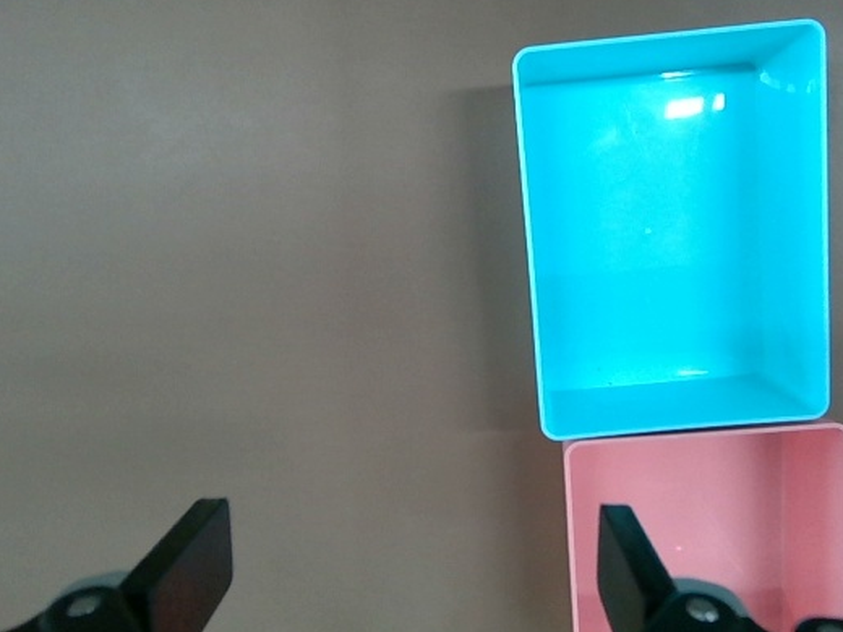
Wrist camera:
The blue bin at x=675, y=148 is roughly 252 millimetres across.
distance from the blue bin at x=675, y=148 to the pink bin at x=743, y=509 is roughly 371 millimetres
The camera depth at the blue bin at x=675, y=148 is 590 millimetres.
